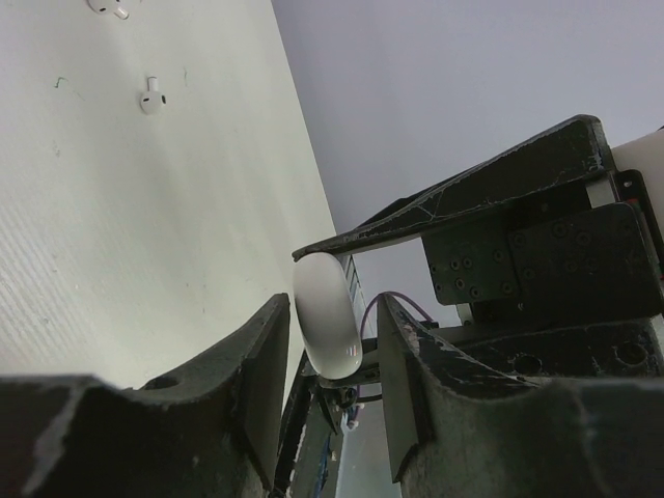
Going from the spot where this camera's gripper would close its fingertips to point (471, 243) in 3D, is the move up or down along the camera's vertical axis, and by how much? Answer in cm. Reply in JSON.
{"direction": "up", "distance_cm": 2.1}

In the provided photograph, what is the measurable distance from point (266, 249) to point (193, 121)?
0.147 m

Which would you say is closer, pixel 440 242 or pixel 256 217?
pixel 440 242

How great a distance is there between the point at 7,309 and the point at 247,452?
0.465ft

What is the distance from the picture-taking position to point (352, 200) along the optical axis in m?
0.796

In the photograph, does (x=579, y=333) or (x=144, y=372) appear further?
(x=144, y=372)

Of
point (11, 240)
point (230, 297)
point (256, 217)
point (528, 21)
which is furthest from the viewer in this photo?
point (528, 21)

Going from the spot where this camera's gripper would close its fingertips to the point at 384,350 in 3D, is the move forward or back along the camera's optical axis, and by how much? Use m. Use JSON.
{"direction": "back", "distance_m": 0.027}

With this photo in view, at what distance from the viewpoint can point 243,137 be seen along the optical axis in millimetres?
417

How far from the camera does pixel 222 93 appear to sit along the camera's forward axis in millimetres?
385

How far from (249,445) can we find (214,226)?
10.72 inches

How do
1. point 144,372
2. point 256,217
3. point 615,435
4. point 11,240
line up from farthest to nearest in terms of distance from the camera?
point 256,217 → point 144,372 → point 11,240 → point 615,435

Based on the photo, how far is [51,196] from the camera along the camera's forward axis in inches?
7.28

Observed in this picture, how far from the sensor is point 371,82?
27.54 inches

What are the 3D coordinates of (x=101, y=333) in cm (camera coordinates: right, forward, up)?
(-11.7, 19.7, -4.2)

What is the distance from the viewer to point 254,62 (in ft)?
1.612

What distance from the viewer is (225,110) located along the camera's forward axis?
1.267 ft

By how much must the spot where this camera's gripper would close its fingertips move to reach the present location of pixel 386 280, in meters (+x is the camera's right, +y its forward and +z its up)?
(0.105, 0.718, -0.050)

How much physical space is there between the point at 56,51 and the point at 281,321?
0.194m

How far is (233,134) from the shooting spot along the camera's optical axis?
15.55 inches

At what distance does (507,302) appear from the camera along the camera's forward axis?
0.610 feet

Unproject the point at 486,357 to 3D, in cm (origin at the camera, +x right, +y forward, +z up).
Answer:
(5.7, 15.4, -4.2)

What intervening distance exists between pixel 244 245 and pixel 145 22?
0.618ft

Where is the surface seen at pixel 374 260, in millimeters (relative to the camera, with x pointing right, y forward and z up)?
(75, 854, -27)

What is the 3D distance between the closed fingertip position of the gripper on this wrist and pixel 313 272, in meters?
0.013

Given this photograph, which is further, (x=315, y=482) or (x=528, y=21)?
(x=528, y=21)

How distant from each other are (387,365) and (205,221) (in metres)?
0.237
